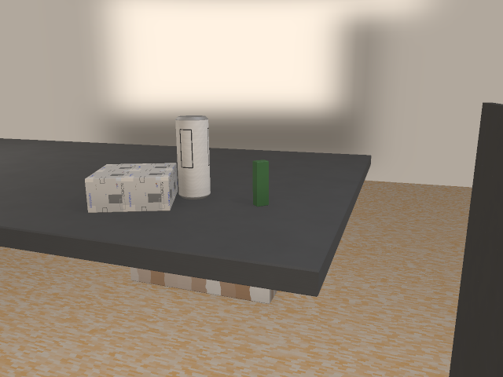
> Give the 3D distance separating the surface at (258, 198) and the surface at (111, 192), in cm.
Roughly 21.8 centimetres.
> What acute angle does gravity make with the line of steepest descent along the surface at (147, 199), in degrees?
Roughly 0°.
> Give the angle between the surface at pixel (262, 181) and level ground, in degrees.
Roughly 90°.
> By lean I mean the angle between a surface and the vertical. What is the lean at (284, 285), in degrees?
Roughly 0°.
